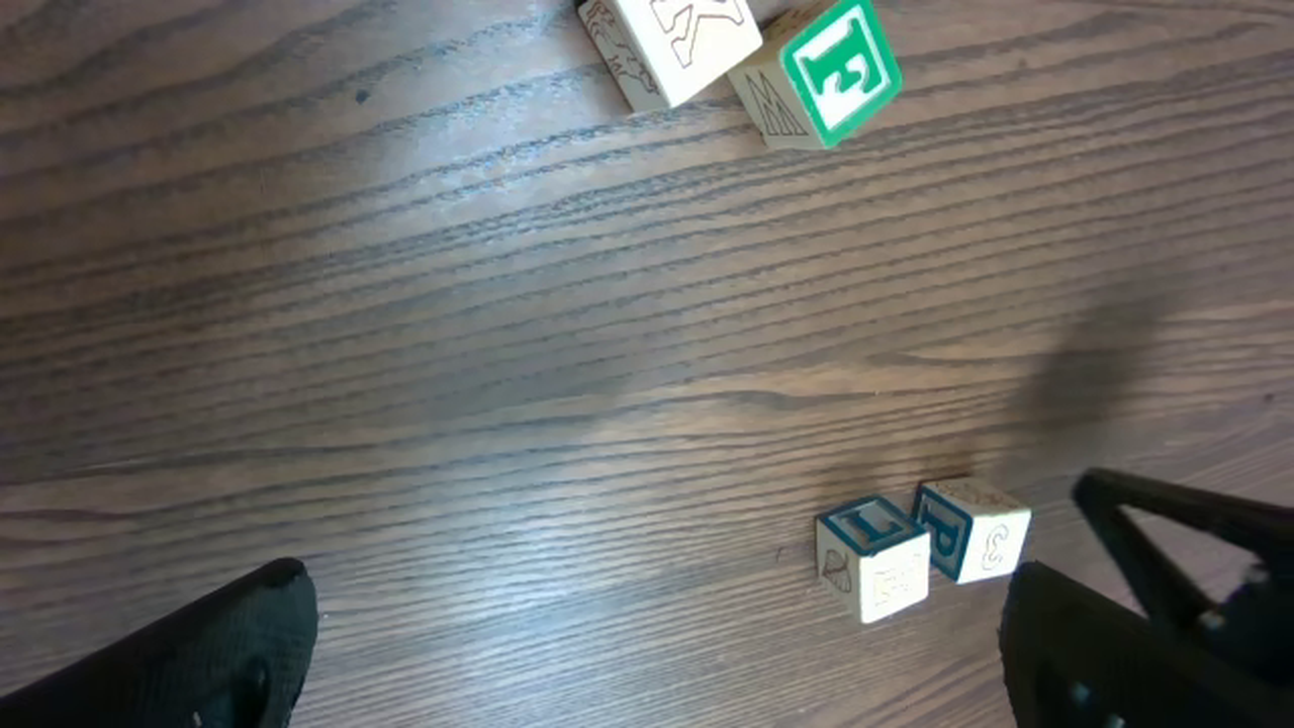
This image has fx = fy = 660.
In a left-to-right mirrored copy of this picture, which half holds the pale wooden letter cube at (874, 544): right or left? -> left
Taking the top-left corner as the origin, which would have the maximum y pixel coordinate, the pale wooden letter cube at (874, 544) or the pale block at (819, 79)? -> the pale wooden letter cube
